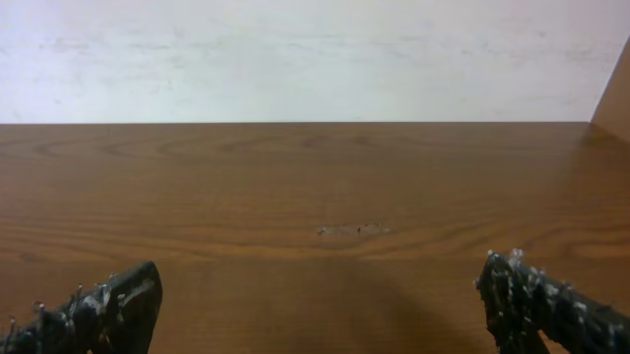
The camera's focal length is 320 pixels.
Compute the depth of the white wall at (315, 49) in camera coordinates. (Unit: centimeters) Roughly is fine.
55 cm.
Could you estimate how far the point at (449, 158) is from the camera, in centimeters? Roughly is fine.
50 cm.
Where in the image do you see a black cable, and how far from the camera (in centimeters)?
No black cable in view, so I can't say.
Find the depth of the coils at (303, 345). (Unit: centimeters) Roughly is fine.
The camera can't see the coils from here.
